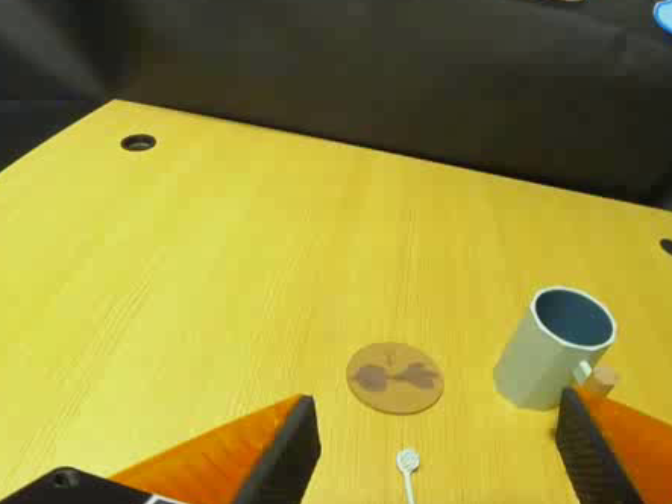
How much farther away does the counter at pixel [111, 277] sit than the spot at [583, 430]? About 30.0 centimetres further away.
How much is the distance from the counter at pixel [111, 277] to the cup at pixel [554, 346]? Straight line: 37.6 centimetres.
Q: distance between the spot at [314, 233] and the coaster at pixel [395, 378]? Somewhere around 20.7 centimetres.
